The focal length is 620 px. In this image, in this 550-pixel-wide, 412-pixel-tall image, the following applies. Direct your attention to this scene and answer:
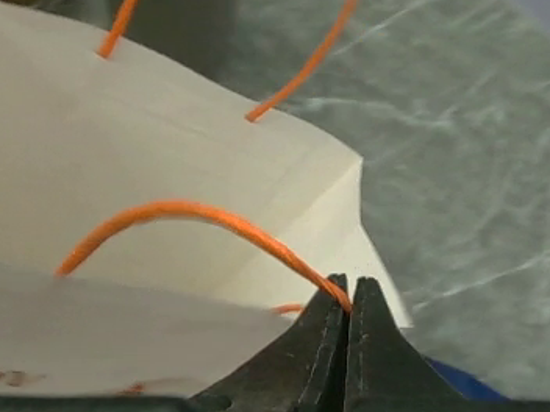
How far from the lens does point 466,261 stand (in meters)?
0.577

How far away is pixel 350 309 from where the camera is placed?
0.389 ft

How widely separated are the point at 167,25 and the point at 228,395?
0.443 m

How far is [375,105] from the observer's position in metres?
0.608

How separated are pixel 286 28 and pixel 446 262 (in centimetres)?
27.7

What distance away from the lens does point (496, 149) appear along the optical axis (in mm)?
624

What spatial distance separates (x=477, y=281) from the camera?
0.573 m

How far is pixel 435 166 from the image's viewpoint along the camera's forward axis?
0.602 m

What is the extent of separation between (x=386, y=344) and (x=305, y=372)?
0.054 feet

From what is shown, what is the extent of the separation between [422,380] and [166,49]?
0.472 m

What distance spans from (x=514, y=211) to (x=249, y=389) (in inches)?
22.90

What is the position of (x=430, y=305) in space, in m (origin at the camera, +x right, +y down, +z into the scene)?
(0.144, 0.092, 0.555)

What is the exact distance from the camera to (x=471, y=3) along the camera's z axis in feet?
2.225

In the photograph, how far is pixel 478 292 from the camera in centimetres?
57.0

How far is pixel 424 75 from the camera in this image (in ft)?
2.075

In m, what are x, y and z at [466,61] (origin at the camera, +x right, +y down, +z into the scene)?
(0.209, -0.159, 0.651)

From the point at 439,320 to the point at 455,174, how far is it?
0.496 feet

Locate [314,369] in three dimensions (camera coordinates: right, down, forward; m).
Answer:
(0.006, 0.023, 0.088)
